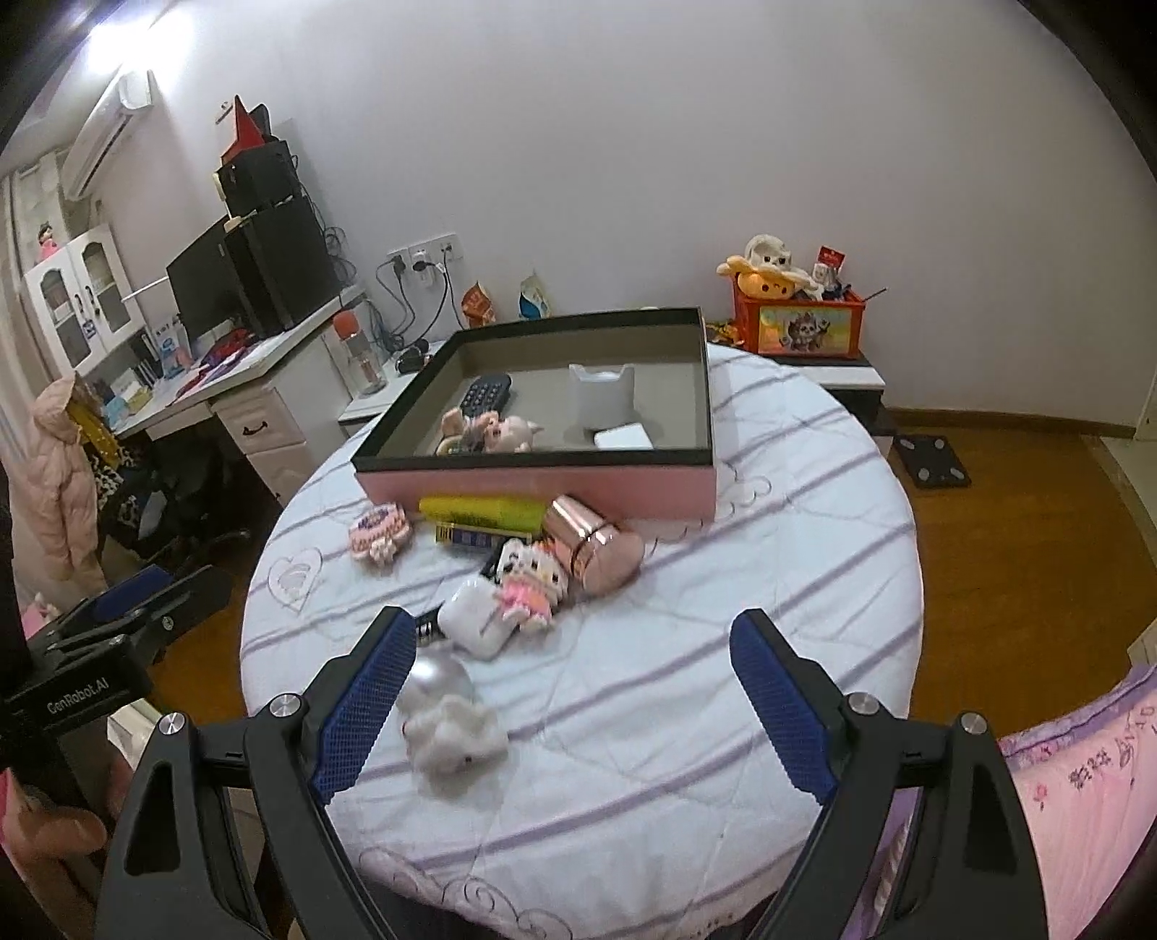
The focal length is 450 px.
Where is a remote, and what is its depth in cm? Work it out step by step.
Position in the image: (488, 392)
Opposite edges: (463, 398), (509, 392)
Span in the image = sqrt((509 - 463)**2 + (398 - 392)**2) = 46 px
Actual span ~ 4.7 cm
Depth = focal length * actual span / span in the image = 450 * 4.7 / 46 = 46.0 cm
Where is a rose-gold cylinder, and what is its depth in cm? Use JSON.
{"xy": [600, 553], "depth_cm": 25.0}
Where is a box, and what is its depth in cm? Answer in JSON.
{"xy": [669, 481], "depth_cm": 28.0}
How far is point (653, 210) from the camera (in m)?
1.01
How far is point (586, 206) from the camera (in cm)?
103.3
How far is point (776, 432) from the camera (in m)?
0.34
